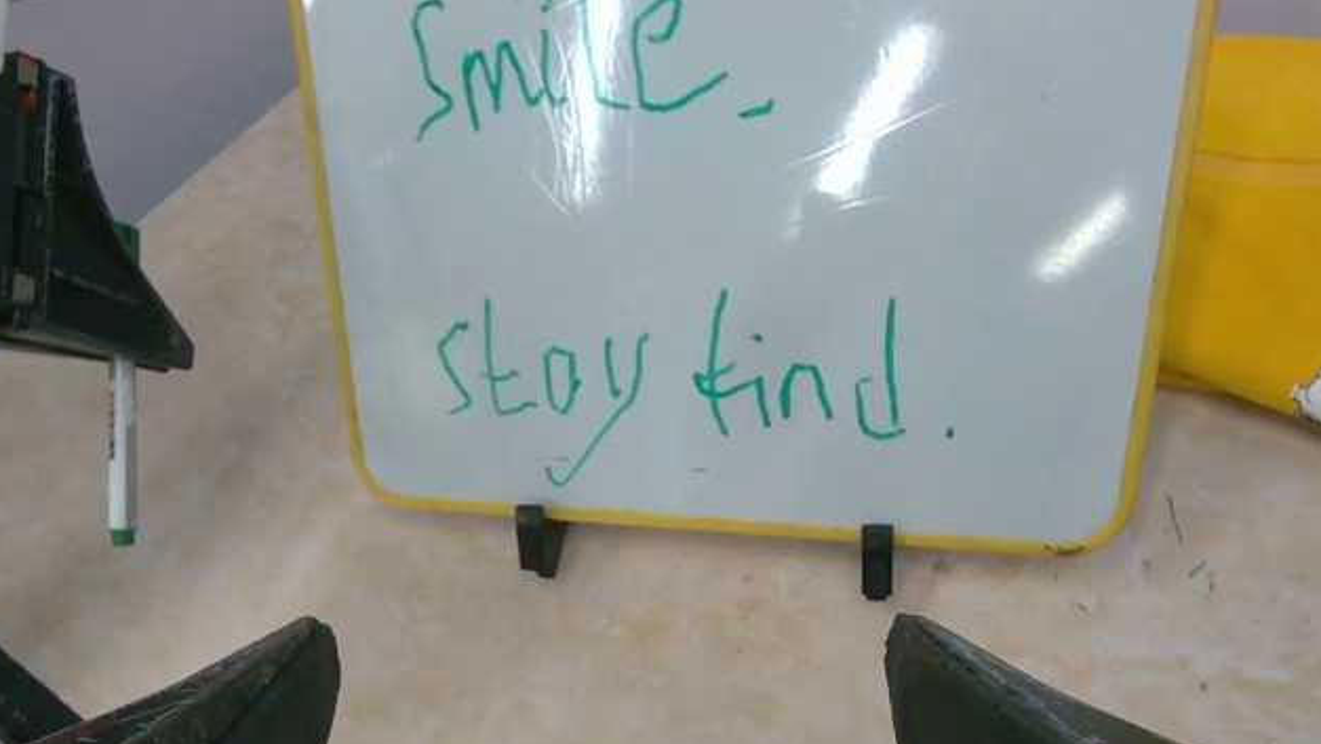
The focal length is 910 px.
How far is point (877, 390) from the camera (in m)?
0.37
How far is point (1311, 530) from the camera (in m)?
0.38
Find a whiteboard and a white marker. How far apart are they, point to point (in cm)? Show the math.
Whiteboard: pixel (751, 232), depth: about 36.1 cm
White marker: pixel (125, 475), depth: about 39.2 cm
Gap across the image: about 28.3 cm
Depth gap = 39.2 - 36.1 = 3.1 cm
Total distance = sqrt(gap across the image^2 + depth gap^2) = sqrt(28.3^2 + 3.1^2) = 28.5 cm
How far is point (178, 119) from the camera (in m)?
0.74
